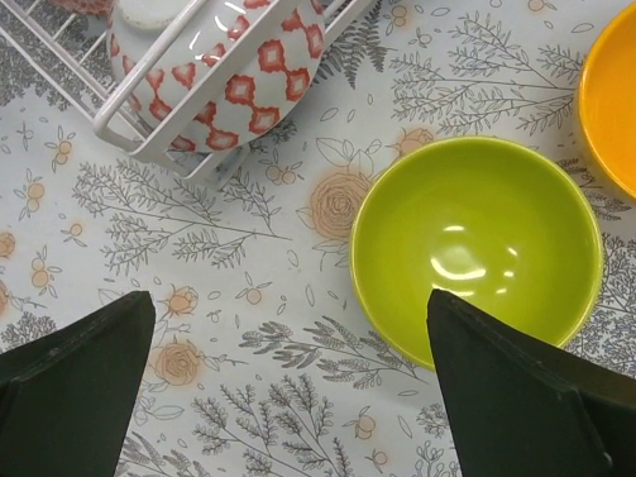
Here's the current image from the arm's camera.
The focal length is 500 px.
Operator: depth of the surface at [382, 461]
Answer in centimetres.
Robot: 28.3
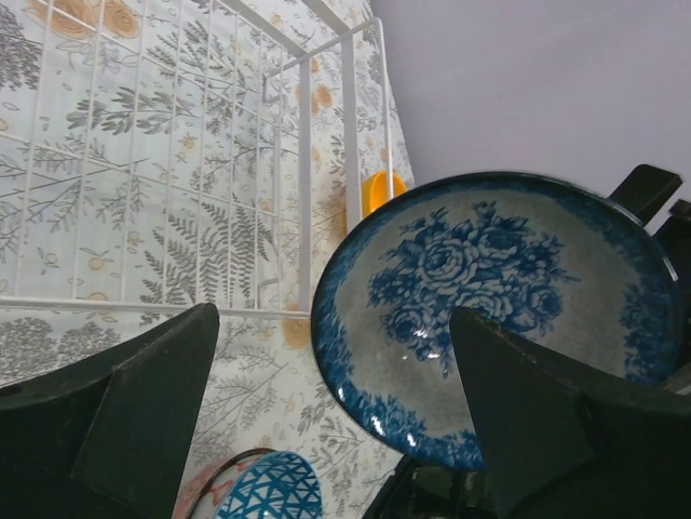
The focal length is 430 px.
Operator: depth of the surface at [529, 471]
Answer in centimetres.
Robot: 8.9
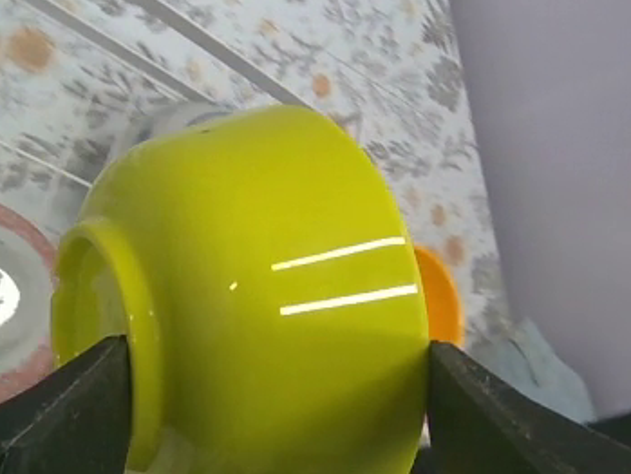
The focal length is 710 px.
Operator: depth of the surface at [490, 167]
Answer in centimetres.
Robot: 78.3
